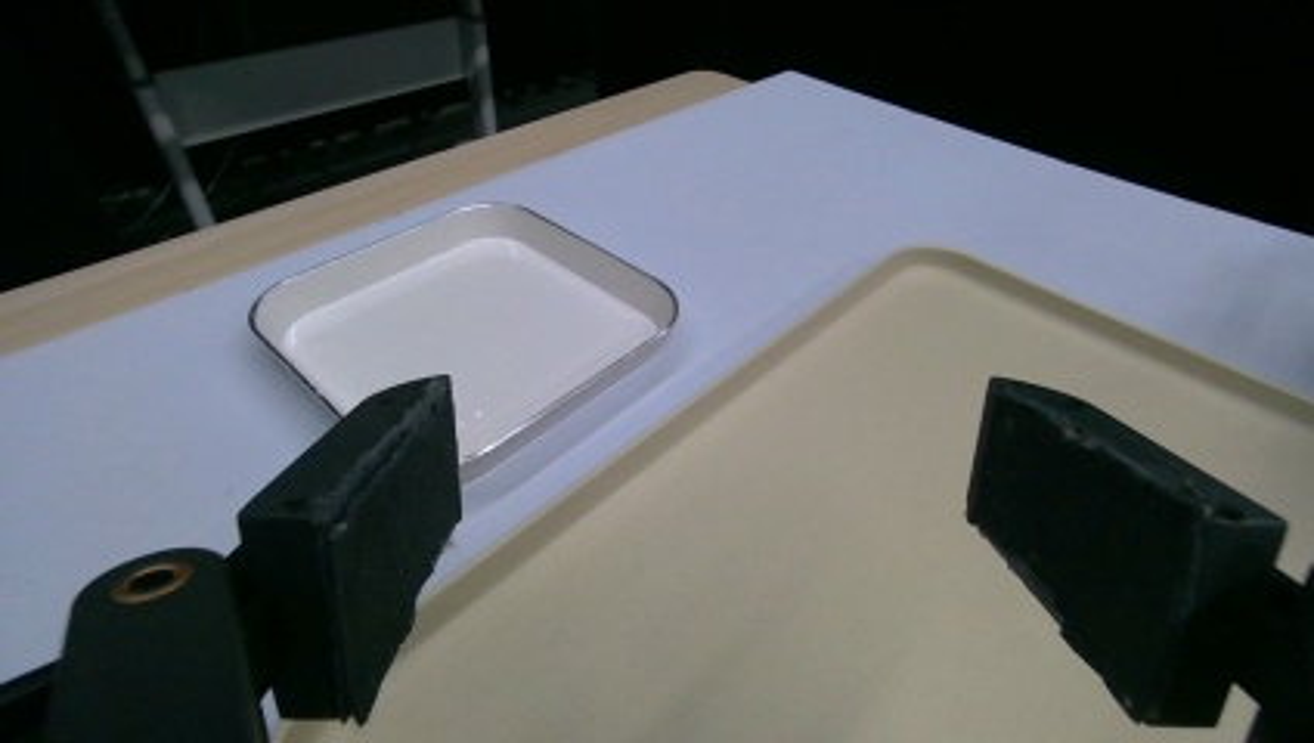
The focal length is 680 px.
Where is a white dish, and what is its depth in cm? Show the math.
Pixel: (485, 298)
Endpoints: (335, 410), (577, 236)
Apparent size = √((577 - 335)² + (410 - 236)²) = 298 px
True size ≈ 14.7 cm
Depth = focal length · true size / apparent size = 680 · 14.7 / 298 = 33.5 cm
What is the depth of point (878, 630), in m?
0.22
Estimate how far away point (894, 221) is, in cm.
41.9
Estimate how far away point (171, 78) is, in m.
1.40
